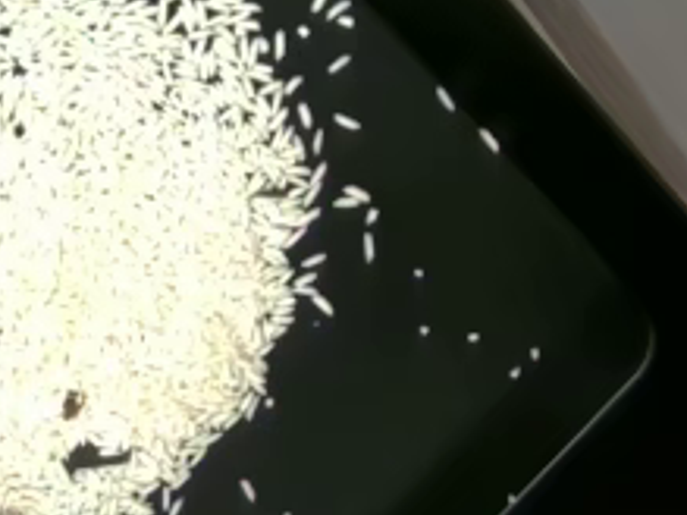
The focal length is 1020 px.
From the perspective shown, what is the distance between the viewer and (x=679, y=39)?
0.251 metres

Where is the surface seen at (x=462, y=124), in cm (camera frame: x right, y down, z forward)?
(2.8, -3.3, 26.1)

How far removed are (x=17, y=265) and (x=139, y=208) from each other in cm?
3.2

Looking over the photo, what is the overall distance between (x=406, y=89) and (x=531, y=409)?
0.309 feet

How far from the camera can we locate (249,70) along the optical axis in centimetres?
24.1

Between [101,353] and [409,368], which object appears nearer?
[101,353]

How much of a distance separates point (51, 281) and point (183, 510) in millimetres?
70

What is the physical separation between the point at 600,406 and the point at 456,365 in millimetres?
45

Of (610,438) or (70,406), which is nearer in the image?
(70,406)

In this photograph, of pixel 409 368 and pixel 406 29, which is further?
pixel 409 368

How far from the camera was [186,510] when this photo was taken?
258 mm

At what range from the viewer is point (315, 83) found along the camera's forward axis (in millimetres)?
246

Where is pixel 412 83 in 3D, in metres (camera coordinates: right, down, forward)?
(0.016, -0.042, 0.254)

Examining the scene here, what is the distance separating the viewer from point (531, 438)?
28.6 centimetres

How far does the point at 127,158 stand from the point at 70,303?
3.7 cm

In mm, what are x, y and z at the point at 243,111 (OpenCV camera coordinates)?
(-24, -34, 242)

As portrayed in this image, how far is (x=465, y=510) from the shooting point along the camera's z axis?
28.5 centimetres

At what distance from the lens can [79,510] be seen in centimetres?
24.9

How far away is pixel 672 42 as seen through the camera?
254 millimetres

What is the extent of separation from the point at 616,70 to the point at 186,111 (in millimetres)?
106

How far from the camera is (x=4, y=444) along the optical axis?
0.238 m
